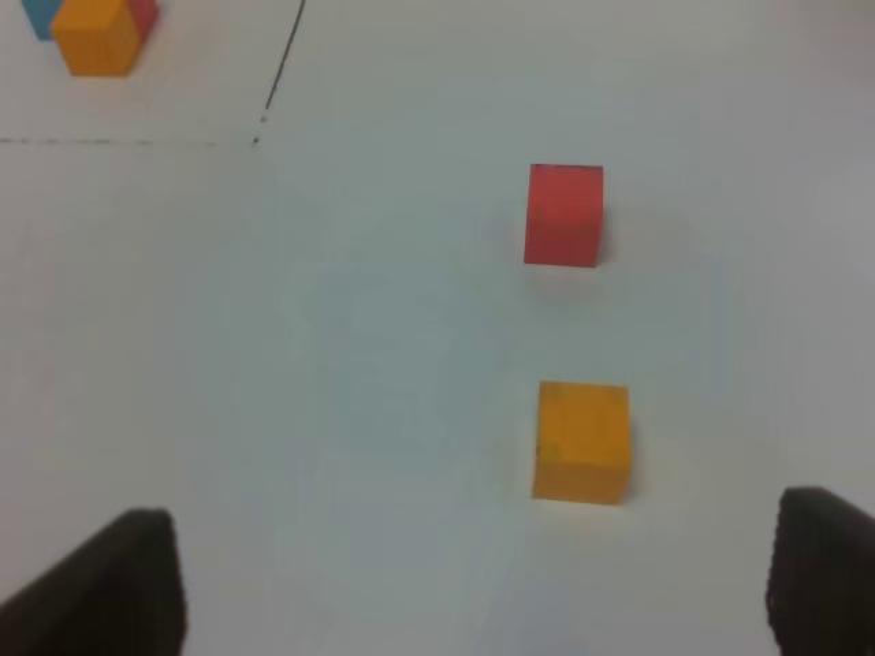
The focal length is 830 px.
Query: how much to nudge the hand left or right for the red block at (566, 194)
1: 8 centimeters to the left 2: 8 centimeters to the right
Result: 2: 8 centimeters to the right
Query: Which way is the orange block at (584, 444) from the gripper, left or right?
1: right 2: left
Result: 1: right
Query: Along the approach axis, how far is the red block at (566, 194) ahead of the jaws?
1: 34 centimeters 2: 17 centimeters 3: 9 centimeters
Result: 1: 34 centimeters
